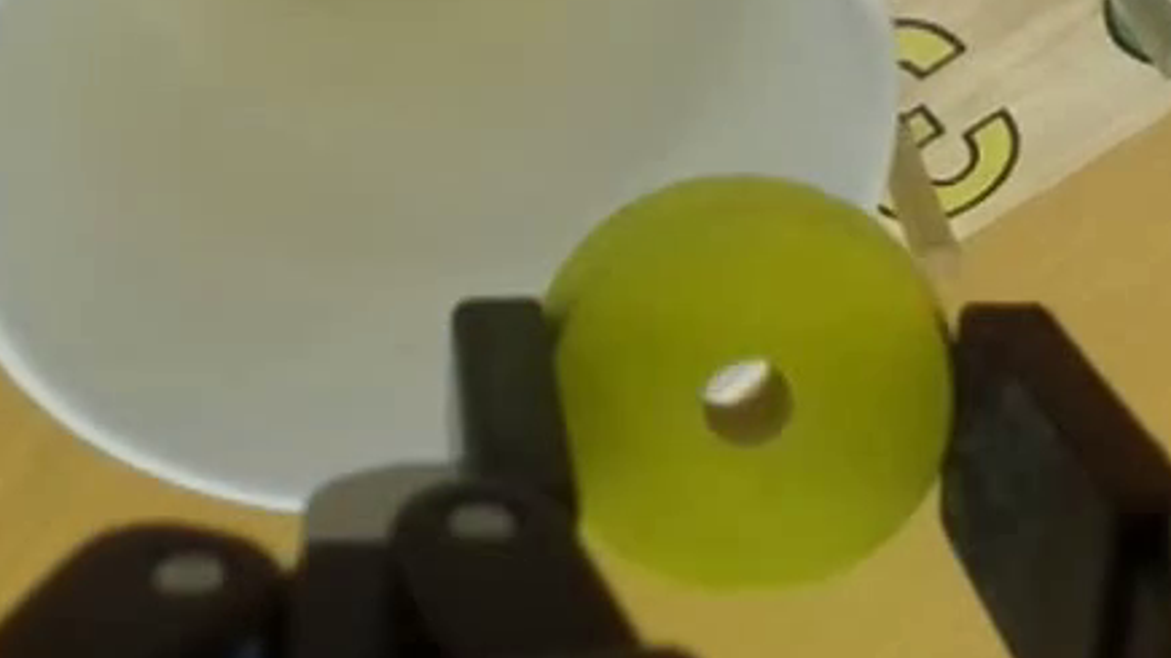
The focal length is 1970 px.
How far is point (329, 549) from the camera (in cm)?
13.2
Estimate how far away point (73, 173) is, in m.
0.207
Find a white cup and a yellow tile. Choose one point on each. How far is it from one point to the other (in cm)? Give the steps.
White cup: at (315, 154), depth ≈ 23.8 cm
Yellow tile: at (753, 500), depth ≈ 16.6 cm
Gap in the image plane ≈ 5.0 cm
Depth gap = 23.8 - 16.6 = 7.2 cm
Straight-line distance = √(gap in the image plane² + depth gap²) = √(5.0² + 7.2²) = 8.8 cm
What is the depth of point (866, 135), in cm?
17.6
